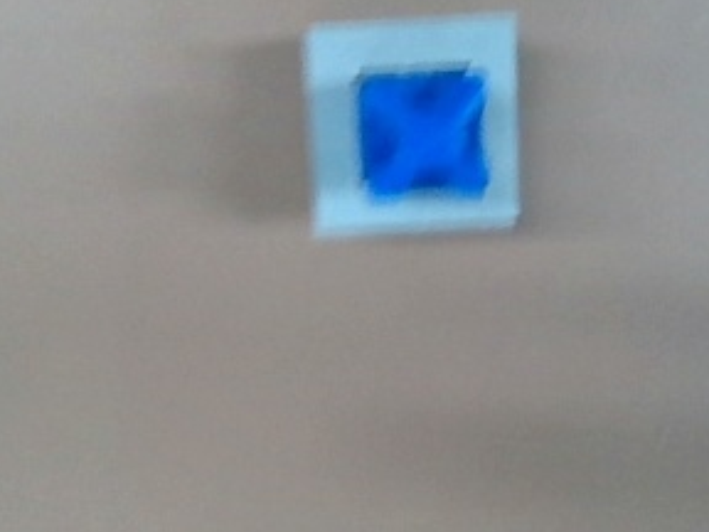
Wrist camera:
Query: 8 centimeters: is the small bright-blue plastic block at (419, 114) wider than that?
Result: no
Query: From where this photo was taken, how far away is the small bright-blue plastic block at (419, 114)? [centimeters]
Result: 40.5
